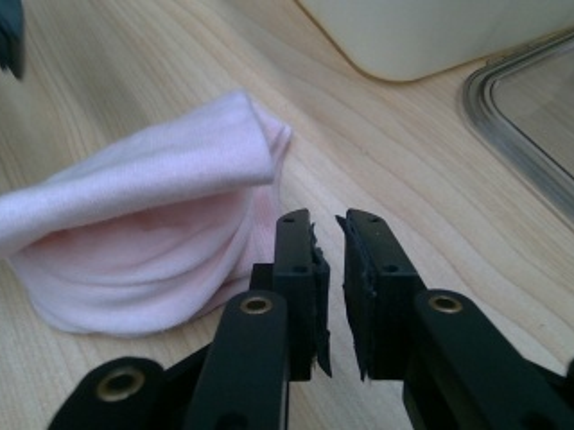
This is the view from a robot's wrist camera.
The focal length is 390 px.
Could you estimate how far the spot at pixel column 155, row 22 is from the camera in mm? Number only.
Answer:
196
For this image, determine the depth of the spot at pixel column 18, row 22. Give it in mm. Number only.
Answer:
91
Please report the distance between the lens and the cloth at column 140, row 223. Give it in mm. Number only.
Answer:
111
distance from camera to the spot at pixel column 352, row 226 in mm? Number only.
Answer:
85
